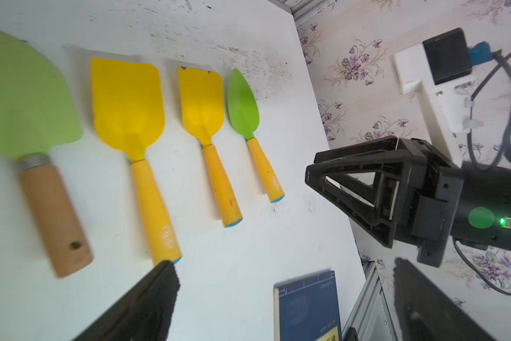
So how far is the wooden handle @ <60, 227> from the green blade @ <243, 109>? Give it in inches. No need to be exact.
10 inches
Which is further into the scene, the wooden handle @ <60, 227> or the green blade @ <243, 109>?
the green blade
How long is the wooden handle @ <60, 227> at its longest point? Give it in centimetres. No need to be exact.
8 centimetres
